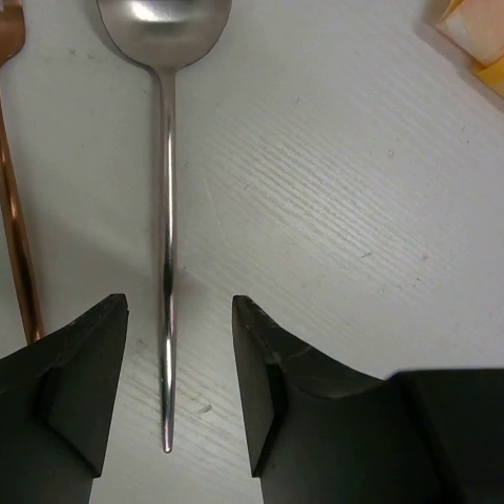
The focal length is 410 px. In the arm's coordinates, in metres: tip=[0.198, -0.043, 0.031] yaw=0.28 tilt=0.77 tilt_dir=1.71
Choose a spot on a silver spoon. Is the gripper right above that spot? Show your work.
Silver spoon: at (165, 210)
Spot straight below the gripper: (179, 289)
Offset right in the image ≈ -0.005 m
Offset up in the image ≈ 0.033 m
Image right, in the arm's axes = (cos(yaw), sin(yaw)) = (cos(0.28), sin(0.28)) = (0.961, 0.276)
Image up, in the arm's axes = (-sin(yaw), cos(yaw)) = (-0.276, 0.961)
Move = offset right × image right + offset up × image up = -0.005 × (0.961, 0.276) + 0.033 × (-0.276, 0.961) = (-0.014, 0.030) m
Goal = tip + move = (0.198, -0.043) + (-0.014, 0.030) = (0.184, -0.013) m
Distance to move = √((-0.014)² + 0.030²) = 0.033 m
Lined up (within 0.02 m)? 0.033 ≥ 0.02, so no
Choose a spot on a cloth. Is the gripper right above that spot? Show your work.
Cloth: at (492, 42)
Spot straight below the gripper: (179, 289)
Offset right in the image ≈ 0.122 m
Offset up in the image ≈ 0.098 m
Image right, in the arm's axes = (cos(yaw), sin(yaw)) = (cos(0.28), sin(0.28)) = (0.961, 0.276)
Image up, in the arm's axes = (-sin(yaw), cos(yaw)) = (-0.276, 0.961)
Move = offset right × image right + offset up × image up = 0.122 × (0.961, 0.276) + 0.098 × (-0.276, 0.961) = (0.090, 0.128) m
Goal = tip + move = (0.198, -0.043) + (0.090, 0.128) = (0.288, 0.085) m
Distance to move = √(0.090² + 0.128²) = 0.156 m
Lined up (within 0.02 m)? 0.156 ≥ 0.02, so no
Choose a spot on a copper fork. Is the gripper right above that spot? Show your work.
Copper fork: at (4, 158)
Spot straight below the gripper: (179, 289)
Offset right in the image ≈ -0.065 m
Offset up in the image ≈ 0.053 m
Image right, in the arm's axes = (cos(yaw), sin(yaw)) = (cos(0.28), sin(0.28)) = (0.961, 0.276)
Image up, in the arm's axes = (-sin(yaw), cos(yaw)) = (-0.276, 0.961)
Move = offset right × image right + offset up × image up = -0.065 × (0.961, 0.276) + 0.053 × (-0.276, 0.961) = (-0.077, 0.033) m
Goal = tip + move = (0.198, -0.043) + (-0.077, 0.033) = (0.121, -0.010) m
Distance to move = √((-0.077)² + 0.033²) = 0.084 m
Lined up (within 0.02 m)? 0.084 ≥ 0.02, so no
